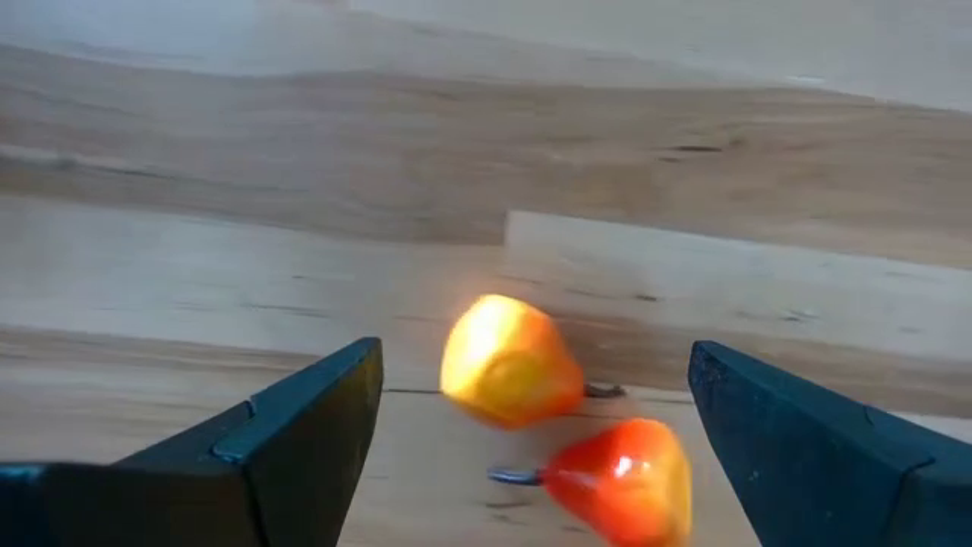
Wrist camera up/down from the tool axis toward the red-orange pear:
down
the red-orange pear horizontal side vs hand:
right
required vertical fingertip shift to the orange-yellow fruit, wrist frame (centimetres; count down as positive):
-0.4
